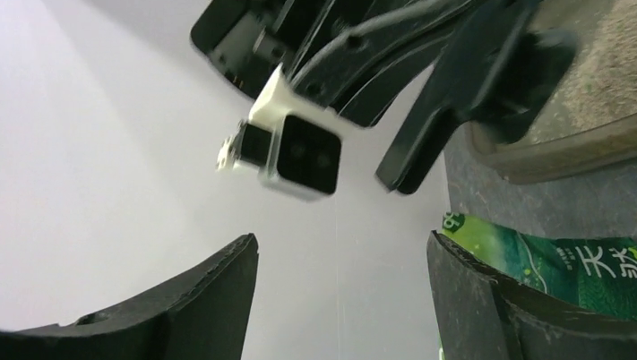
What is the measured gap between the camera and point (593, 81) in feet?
1.347

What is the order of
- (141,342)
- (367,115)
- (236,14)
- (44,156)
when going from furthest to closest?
(44,156) > (236,14) > (367,115) > (141,342)

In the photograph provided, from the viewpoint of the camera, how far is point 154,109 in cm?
77.4

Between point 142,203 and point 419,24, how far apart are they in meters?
0.669

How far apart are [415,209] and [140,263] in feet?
1.697

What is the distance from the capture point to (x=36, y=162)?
71.1 cm

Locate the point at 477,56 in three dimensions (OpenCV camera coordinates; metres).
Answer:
(0.048, -0.037, 0.114)

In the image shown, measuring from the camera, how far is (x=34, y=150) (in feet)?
2.359

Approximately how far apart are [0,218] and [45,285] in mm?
140

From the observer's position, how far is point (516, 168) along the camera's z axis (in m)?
0.426

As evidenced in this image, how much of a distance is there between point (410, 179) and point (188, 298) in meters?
0.078

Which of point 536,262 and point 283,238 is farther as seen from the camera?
point 283,238

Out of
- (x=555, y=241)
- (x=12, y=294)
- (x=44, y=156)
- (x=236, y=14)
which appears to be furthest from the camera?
(x=44, y=156)

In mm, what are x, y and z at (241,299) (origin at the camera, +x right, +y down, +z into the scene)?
(-24, 38, 123)

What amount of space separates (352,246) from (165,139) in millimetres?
409

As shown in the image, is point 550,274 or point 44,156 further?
point 44,156

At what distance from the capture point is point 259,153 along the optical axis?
0.217 m

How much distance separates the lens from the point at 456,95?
0.116 meters

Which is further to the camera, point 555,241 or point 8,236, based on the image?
point 8,236

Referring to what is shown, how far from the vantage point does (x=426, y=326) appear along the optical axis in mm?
694

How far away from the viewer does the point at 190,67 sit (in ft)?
2.631

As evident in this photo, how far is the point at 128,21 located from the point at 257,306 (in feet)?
2.085

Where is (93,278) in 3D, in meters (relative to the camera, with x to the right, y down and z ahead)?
(-0.369, 0.164, 0.656)
